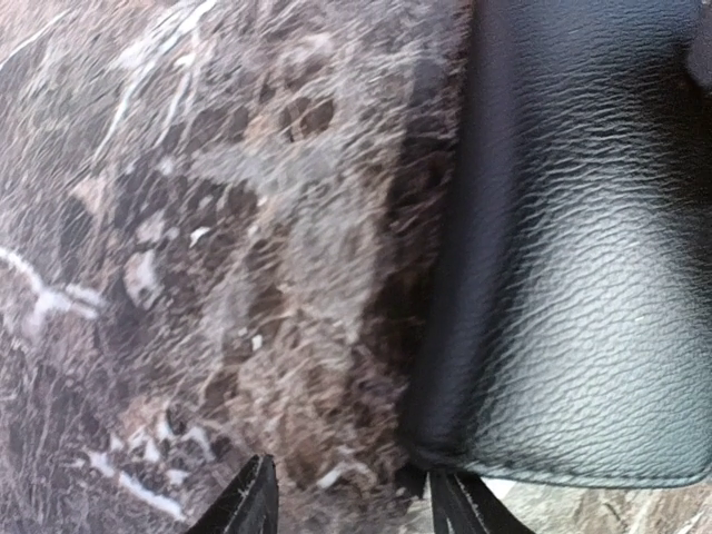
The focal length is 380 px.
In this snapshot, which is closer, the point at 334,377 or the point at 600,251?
the point at 600,251

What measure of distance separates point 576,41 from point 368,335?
10.3cm

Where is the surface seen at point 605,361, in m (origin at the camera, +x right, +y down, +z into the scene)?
(0.059, 0.021, 0.071)

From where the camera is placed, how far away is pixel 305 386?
104 millimetres

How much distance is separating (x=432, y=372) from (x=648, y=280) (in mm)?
59

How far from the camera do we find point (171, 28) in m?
0.111

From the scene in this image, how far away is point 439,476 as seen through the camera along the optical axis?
7.9cm

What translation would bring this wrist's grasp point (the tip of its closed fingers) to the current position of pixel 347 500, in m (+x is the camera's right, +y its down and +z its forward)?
(-0.002, 0.016, 0.009)

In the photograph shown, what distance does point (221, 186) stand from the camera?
4.21 inches

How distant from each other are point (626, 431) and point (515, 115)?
3.18 inches

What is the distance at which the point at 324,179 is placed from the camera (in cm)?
10.8

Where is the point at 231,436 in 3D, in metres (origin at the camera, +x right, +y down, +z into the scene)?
(-0.034, 0.050, 0.102)

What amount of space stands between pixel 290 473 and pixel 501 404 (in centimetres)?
6.6

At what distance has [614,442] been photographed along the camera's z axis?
6.8cm

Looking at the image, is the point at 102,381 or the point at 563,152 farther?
the point at 102,381

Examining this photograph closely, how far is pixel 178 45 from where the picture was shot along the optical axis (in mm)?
110

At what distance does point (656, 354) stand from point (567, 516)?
0.076 meters

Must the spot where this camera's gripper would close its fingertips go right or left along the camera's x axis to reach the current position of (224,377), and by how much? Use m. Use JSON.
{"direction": "left", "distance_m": 0.038}

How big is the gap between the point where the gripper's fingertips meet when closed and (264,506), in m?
0.028

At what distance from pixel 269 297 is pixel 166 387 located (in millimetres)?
43

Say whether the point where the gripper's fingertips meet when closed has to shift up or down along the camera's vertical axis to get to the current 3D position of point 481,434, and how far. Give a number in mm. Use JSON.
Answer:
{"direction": "up", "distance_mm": 19}

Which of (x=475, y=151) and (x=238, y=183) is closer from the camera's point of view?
(x=475, y=151)

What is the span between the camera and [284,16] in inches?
4.41

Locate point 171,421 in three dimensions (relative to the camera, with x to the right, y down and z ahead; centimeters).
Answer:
(-5.3, 4.6, 10.2)

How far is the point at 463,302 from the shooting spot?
0.077 meters
